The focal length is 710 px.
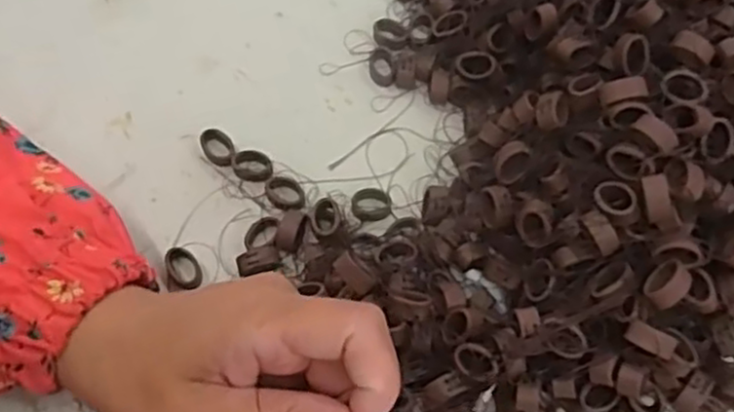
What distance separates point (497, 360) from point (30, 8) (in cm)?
32.7

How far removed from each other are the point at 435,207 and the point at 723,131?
138 mm

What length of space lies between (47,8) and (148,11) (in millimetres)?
57

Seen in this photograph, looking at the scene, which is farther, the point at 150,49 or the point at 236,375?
the point at 150,49

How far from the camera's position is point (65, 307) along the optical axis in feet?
0.873

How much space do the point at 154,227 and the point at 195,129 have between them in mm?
61

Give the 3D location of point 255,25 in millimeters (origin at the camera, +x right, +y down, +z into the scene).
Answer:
(-65, -105, 413)

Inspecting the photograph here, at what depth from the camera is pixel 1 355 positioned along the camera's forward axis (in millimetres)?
272

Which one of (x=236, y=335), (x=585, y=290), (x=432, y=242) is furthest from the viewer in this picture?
(x=432, y=242)

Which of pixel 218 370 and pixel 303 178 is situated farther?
pixel 303 178

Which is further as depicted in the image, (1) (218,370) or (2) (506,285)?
(2) (506,285)

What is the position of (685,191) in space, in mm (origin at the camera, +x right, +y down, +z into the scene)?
(136, -6, 304)

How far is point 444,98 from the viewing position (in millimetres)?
393

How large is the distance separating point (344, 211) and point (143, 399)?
148mm

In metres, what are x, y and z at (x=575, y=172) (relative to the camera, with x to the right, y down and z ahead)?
(0.096, -0.015, 0.327)

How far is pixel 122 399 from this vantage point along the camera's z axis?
254 mm

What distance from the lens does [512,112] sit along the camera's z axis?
1.140 ft

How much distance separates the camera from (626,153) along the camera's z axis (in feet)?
1.030

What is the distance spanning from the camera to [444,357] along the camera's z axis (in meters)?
0.323

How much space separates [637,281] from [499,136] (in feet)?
0.312

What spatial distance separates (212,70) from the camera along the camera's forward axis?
15.87 inches

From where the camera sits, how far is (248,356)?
0.245 meters

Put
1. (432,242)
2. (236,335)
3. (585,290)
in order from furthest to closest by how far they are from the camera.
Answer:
(432,242)
(585,290)
(236,335)
